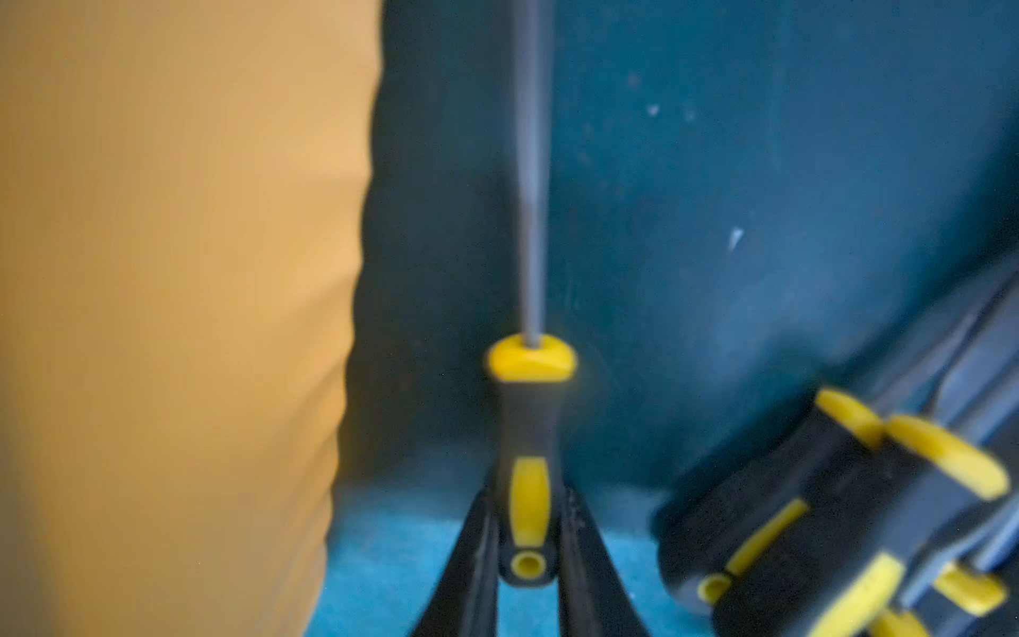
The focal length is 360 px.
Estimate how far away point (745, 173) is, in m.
0.063
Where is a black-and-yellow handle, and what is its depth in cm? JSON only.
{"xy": [528, 372], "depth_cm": 7.2}
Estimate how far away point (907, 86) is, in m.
0.060
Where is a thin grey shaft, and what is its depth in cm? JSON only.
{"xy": [532, 111], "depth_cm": 5.9}
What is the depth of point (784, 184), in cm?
6.3
